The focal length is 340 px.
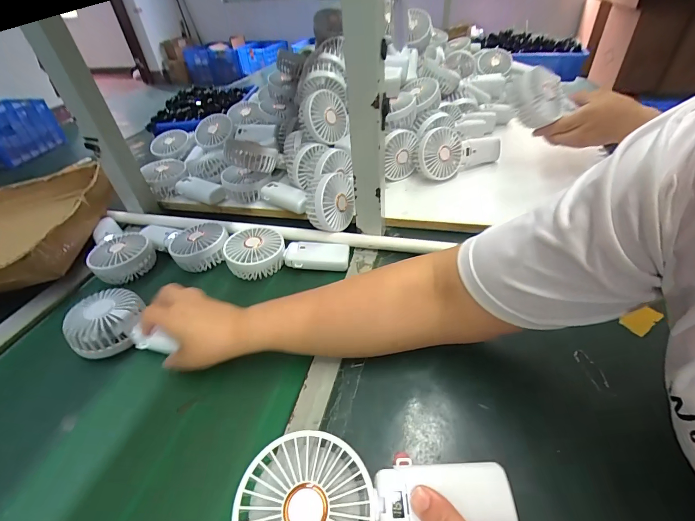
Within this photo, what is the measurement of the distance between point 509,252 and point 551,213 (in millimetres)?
42

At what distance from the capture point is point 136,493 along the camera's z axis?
29.7cm

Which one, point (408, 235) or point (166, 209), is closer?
point (408, 235)

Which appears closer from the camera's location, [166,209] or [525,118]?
[525,118]

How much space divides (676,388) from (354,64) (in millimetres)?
343

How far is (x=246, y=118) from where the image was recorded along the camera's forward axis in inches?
29.92

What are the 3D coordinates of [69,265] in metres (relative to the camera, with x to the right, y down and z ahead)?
(-0.411, 0.008, 0.501)

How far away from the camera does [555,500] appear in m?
0.27

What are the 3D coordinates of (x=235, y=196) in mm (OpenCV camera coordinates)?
(-196, -112, 596)

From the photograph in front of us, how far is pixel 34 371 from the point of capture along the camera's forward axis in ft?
1.30

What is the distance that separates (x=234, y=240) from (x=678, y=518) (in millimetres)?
531

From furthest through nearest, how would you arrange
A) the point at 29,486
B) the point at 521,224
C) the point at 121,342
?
the point at 121,342 → the point at 29,486 → the point at 521,224

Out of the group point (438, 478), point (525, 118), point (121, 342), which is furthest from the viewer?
point (525, 118)

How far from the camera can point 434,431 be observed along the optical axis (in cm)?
31.1

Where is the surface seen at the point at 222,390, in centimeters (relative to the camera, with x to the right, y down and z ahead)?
(-13.5, 14.0, 36.4)

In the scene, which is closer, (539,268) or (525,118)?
(539,268)

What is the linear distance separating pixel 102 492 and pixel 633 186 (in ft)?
1.54

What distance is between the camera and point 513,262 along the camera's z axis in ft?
0.89

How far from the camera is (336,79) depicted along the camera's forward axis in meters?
0.58

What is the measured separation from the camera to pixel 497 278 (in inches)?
11.11

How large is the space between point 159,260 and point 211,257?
0.338 feet

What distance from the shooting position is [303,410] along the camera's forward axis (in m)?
0.34

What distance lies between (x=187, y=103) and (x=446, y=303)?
0.93 meters
